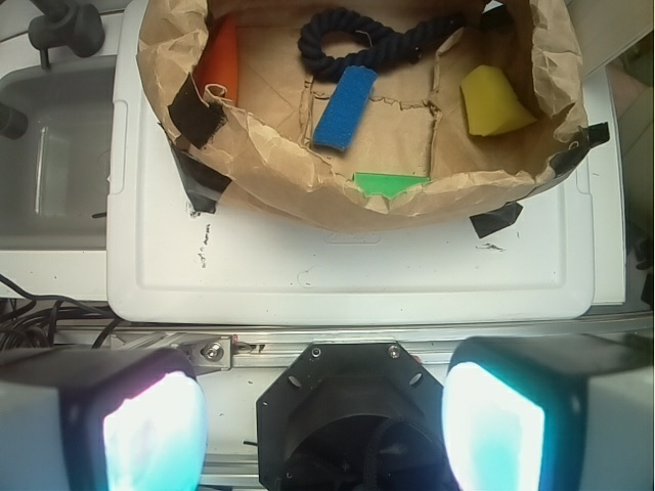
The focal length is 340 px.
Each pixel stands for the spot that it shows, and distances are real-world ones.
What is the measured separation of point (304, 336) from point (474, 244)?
16.1cm

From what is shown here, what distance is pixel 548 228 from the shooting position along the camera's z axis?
281mm

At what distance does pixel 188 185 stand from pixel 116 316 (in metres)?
0.144

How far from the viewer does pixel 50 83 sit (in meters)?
0.319

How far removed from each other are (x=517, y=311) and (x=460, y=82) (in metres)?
0.200

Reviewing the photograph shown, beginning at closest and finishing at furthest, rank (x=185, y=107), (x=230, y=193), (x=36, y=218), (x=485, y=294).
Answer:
1. (x=185, y=107)
2. (x=230, y=193)
3. (x=485, y=294)
4. (x=36, y=218)

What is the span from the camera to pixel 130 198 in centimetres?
28.3

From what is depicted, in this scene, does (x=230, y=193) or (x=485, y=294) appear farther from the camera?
(x=485, y=294)

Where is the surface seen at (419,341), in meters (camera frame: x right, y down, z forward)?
(0.089, 0.075, 0.277)

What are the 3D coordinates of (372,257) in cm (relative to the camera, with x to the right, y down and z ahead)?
(5.0, 0.6, 28.0)

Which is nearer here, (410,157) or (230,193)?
(230,193)

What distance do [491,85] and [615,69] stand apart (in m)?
0.167

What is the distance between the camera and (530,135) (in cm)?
24.1

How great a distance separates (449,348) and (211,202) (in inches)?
9.02

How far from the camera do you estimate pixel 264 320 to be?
0.909 feet

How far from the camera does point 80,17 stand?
0.272 metres

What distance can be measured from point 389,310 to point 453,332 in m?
0.058

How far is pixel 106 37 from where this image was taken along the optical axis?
30.5cm

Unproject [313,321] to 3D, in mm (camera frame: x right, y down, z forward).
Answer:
(2, 58, 277)

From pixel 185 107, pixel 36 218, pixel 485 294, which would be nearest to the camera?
pixel 185 107

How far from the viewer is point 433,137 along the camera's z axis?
26.8 cm

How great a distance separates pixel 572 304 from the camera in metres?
0.278

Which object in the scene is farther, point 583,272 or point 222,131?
point 583,272
